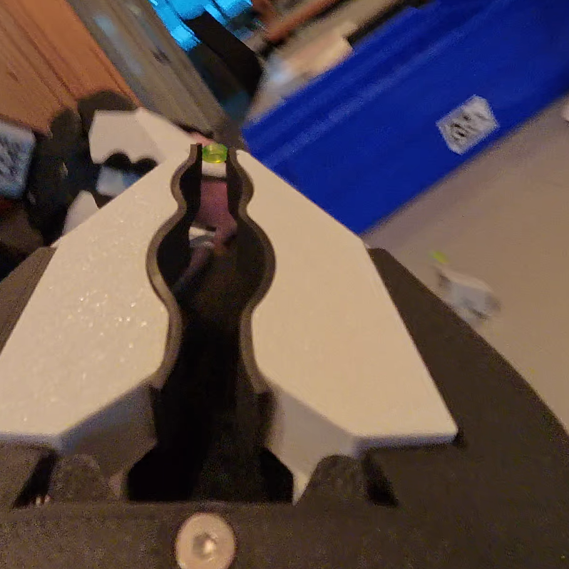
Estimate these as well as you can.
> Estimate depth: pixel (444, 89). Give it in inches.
15.8 in or so.
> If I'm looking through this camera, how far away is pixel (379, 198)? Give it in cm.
Close to 43.1 cm.
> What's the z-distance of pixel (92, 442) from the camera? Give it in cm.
6.7 cm or so.
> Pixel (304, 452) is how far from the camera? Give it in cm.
I'd estimate 7.7 cm.
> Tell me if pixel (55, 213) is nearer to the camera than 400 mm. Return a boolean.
true
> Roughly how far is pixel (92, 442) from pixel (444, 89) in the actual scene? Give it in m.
It's about 0.407 m.
